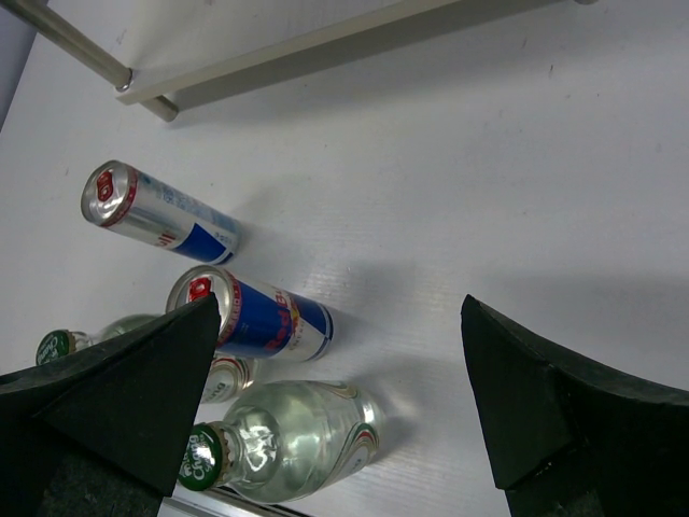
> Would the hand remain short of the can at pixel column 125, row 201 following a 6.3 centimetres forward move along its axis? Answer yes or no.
Yes
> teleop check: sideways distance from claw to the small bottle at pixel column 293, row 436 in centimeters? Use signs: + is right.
-2.5
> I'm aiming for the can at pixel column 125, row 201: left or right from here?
left
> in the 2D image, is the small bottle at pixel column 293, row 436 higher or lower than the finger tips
Lower
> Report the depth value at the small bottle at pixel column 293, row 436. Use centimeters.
21.4
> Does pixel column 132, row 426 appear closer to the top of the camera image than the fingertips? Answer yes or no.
No
